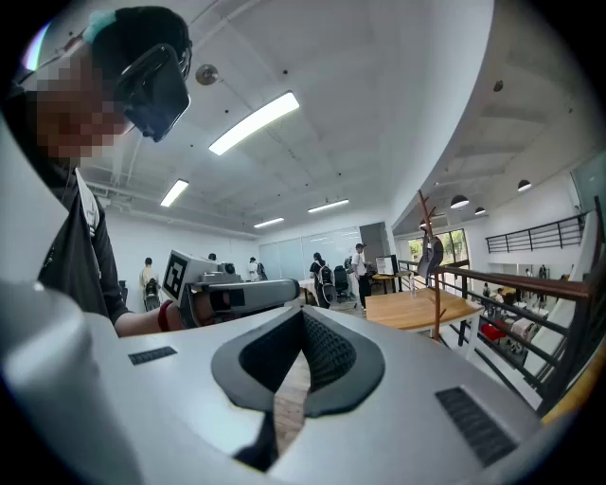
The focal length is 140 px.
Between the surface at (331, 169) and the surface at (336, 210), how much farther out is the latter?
1.36 m
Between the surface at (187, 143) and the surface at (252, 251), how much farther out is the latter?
4.01 m
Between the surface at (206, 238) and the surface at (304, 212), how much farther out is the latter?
1.19 m
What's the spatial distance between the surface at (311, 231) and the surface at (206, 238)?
3.64 m
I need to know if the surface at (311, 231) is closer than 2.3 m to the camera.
nope
